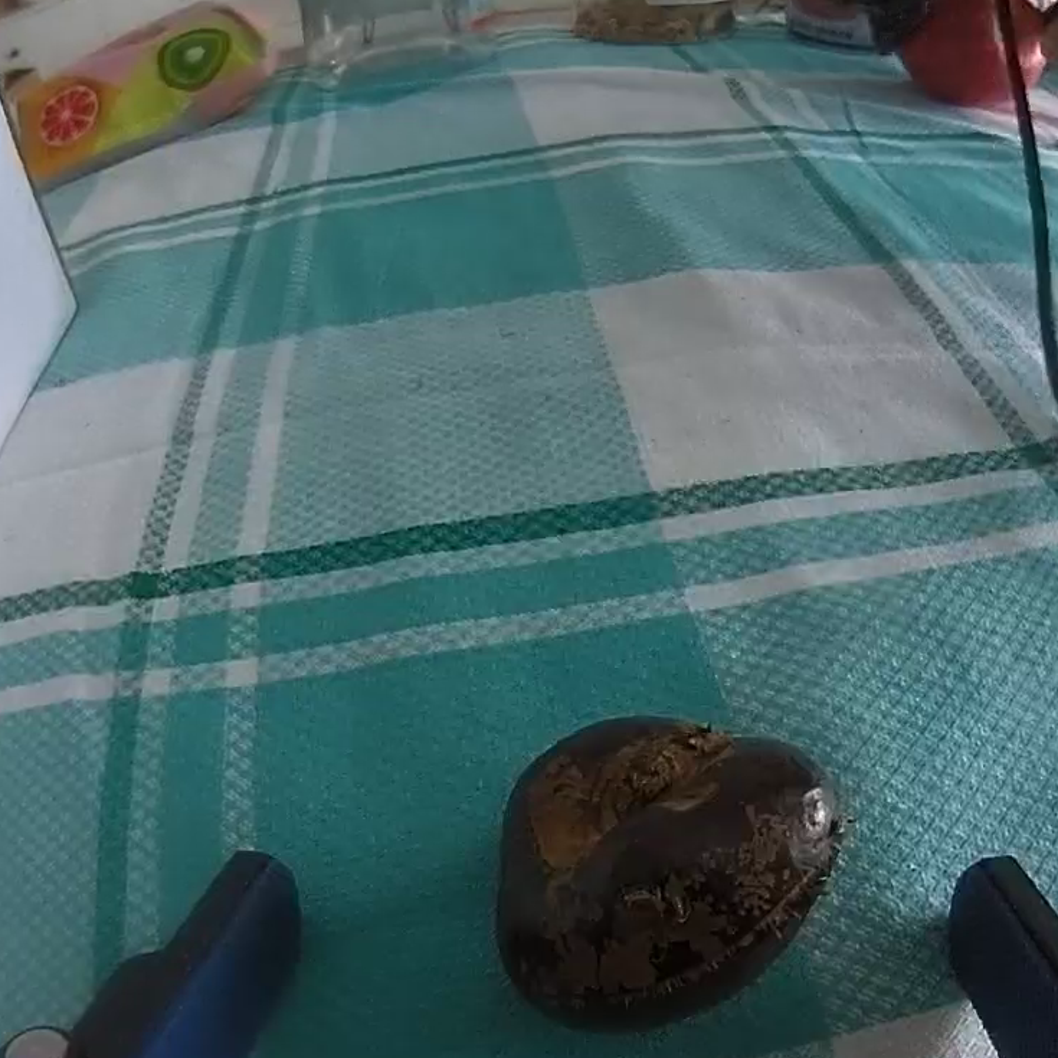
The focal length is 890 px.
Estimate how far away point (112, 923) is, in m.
0.114
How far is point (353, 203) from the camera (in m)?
0.251
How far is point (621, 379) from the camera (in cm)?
18.6
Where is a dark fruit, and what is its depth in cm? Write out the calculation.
Location: (662, 852)
Edges: (500, 849), (811, 906)
Size in the image = √((811 - 500)² + (906 - 849)²) = 316 px
Physical size ≈ 3.6 cm
Depth = focal length × physical size / size in the image = 890 × 3.6 / 316 = 10.1 cm
